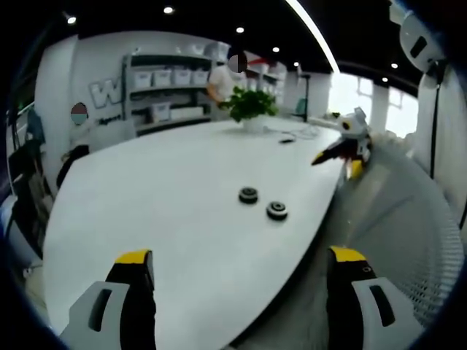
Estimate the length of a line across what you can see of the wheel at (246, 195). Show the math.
Real span: about 4.0 cm
Edge pixels: (238, 195), (257, 195)
Apparent span = 257 - 238 = 19 px
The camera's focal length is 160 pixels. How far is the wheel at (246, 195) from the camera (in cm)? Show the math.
Depth = focal length * real span / apparent span = 160 * 4.0 / 19 = 33.7 cm
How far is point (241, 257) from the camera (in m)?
0.212
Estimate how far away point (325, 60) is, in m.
3.305
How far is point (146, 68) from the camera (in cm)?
176.7
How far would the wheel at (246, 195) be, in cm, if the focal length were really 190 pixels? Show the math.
Depth = focal length * real span / apparent span = 190 * 4.0 / 19 = 40.0 cm
